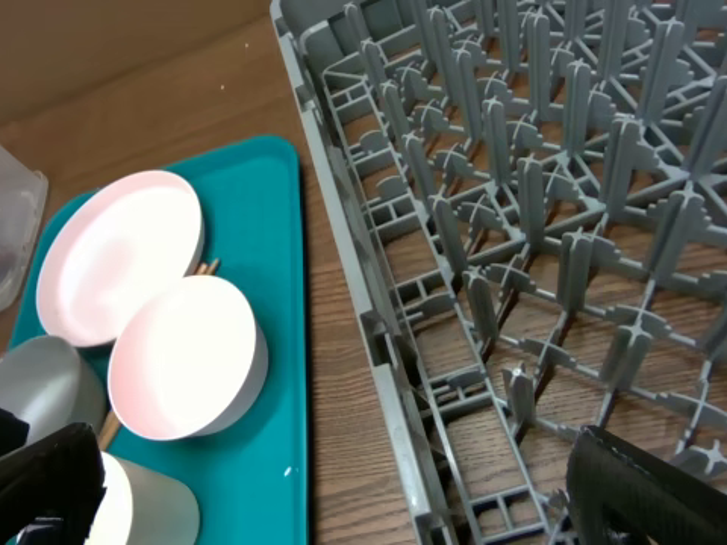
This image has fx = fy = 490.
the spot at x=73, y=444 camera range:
0.084 m
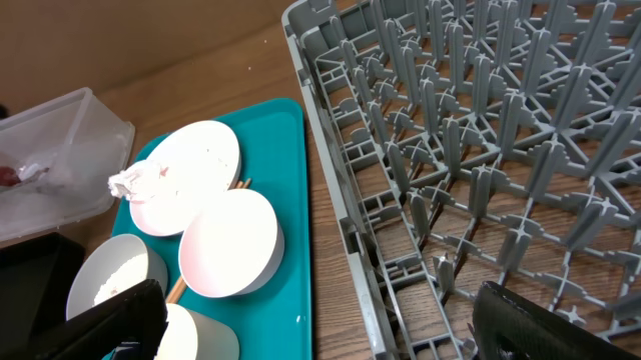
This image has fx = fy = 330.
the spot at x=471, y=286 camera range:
0.283 m
